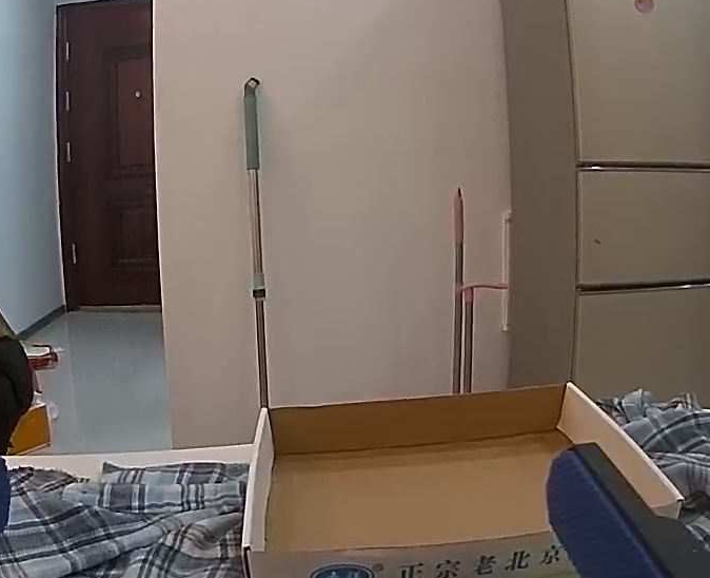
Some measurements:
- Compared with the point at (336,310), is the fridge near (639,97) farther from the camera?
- no
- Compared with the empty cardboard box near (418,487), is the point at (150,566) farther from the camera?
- no
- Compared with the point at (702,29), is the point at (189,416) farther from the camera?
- yes
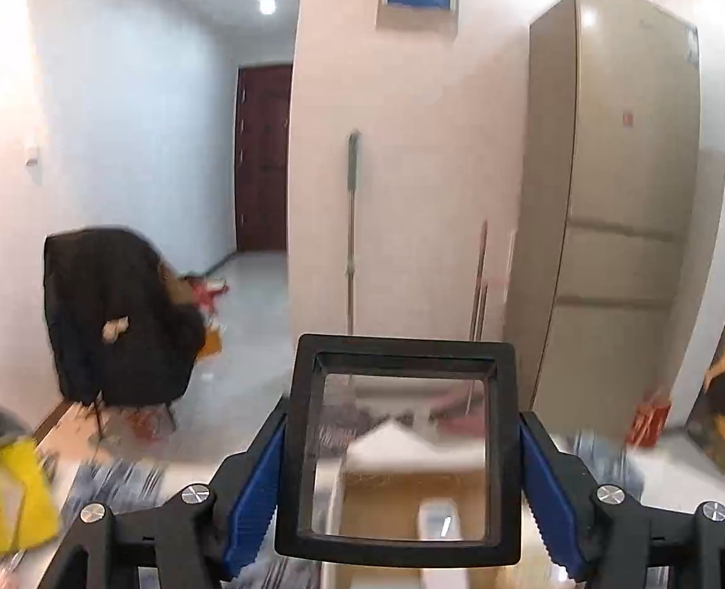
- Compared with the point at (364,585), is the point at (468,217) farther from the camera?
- yes
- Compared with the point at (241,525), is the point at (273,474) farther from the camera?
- yes
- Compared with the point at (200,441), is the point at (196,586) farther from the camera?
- no
